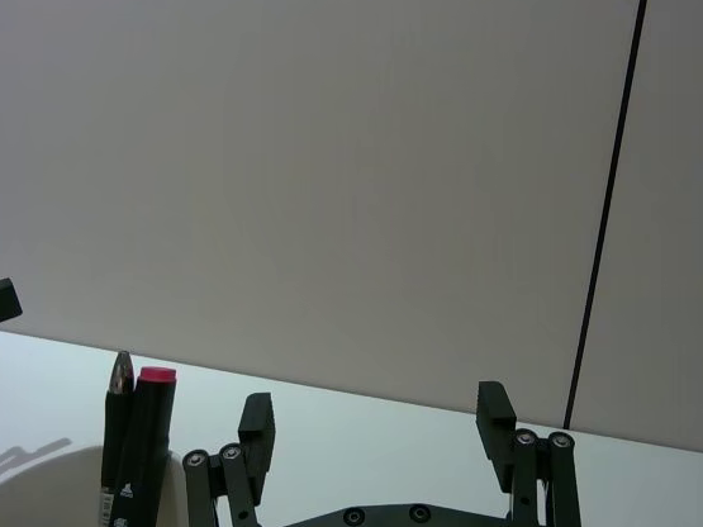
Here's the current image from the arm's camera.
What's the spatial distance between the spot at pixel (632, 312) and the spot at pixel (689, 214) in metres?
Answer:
0.077 meters
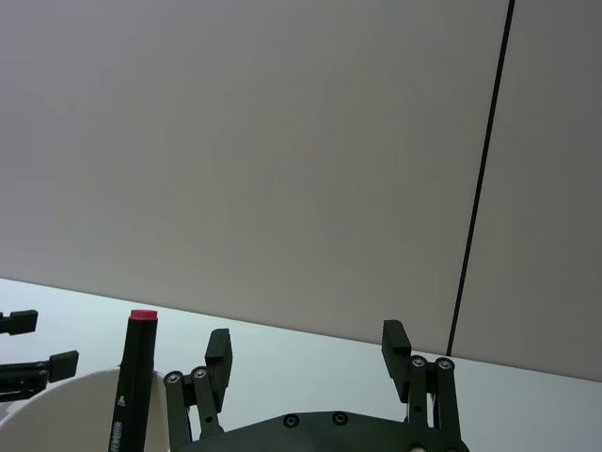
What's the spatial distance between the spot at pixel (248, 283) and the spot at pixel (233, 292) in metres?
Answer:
0.026 meters
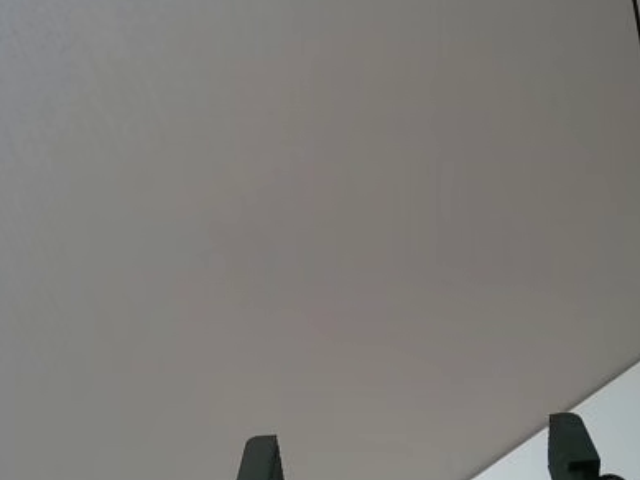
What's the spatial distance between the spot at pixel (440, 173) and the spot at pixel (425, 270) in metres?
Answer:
0.058 meters
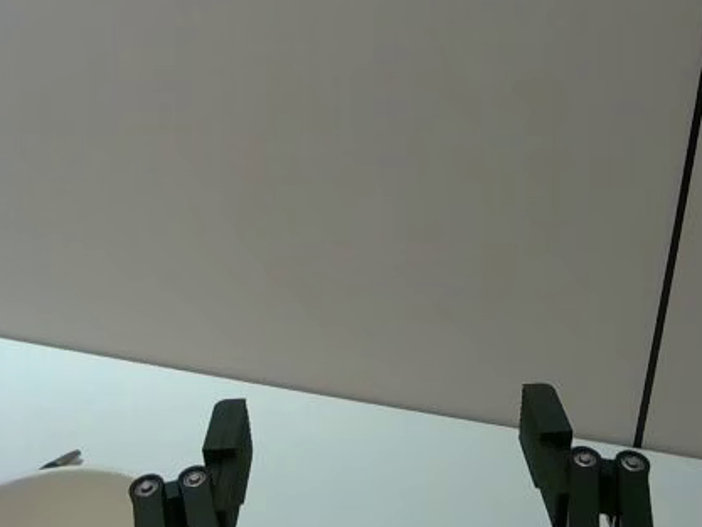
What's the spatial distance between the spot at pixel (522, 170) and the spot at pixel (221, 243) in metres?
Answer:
0.200 meters
